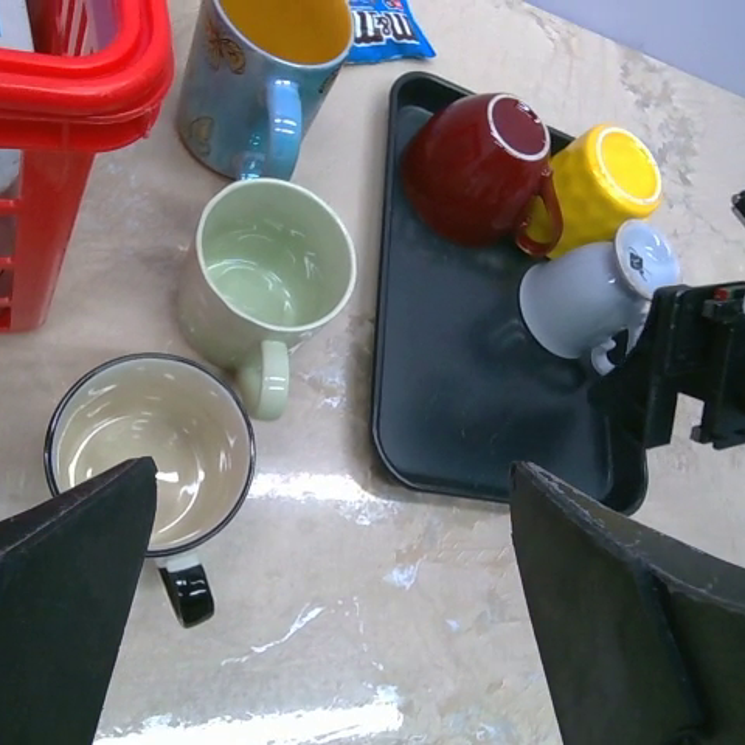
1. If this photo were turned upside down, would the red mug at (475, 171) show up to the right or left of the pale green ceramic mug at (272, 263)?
left
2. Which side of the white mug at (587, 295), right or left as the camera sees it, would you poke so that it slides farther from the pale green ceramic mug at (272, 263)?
left
